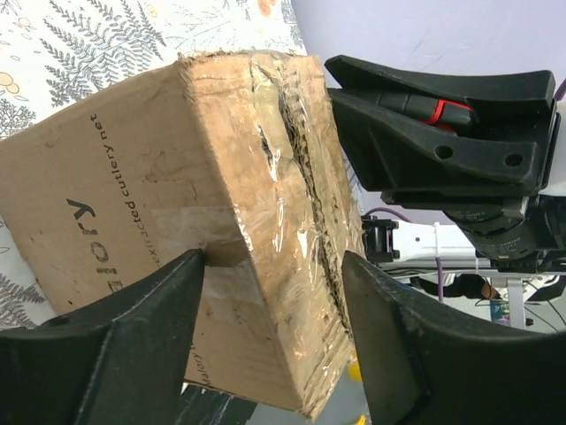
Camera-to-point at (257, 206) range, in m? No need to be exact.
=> Looks like 0.13 m.
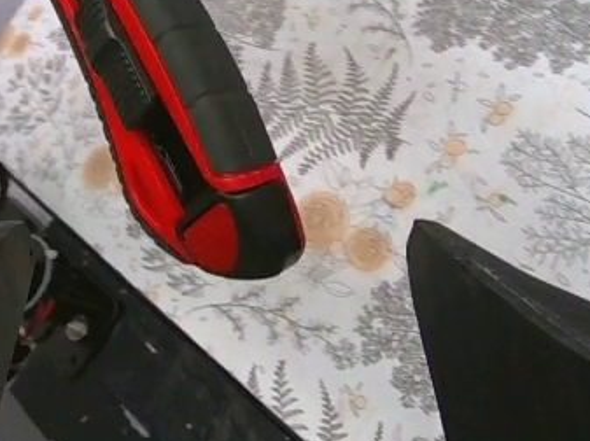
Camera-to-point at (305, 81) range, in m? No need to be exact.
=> Looks like 0.50 m.
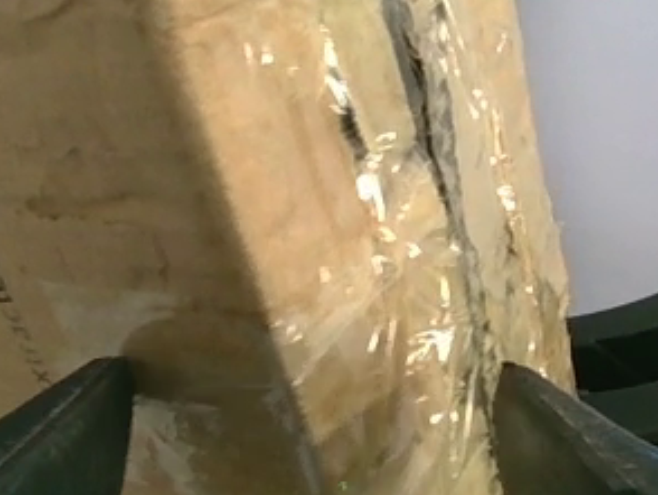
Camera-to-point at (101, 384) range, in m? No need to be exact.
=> Looks like 0.13 m.
